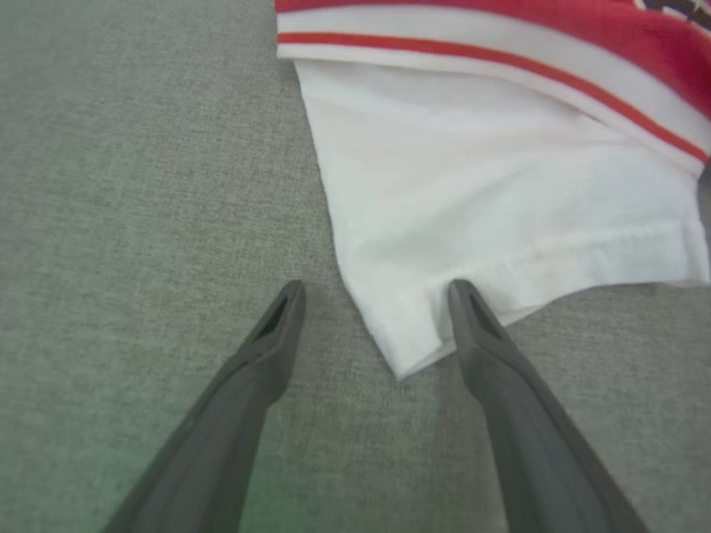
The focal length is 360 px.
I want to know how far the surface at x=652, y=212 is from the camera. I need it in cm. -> 9.5 cm
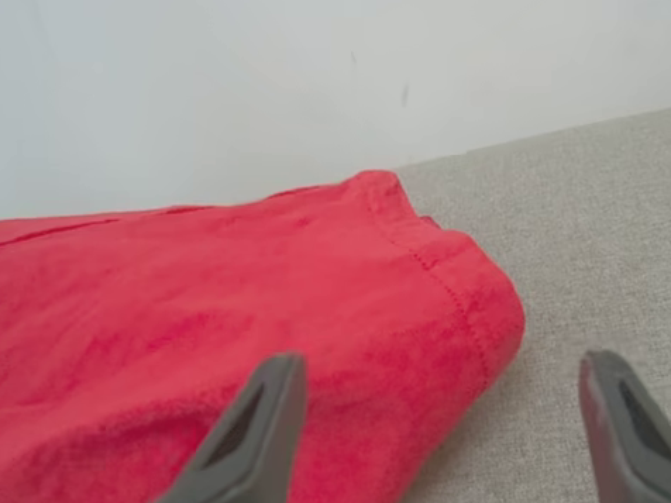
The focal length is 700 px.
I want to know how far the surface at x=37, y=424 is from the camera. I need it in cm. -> 18.9 cm
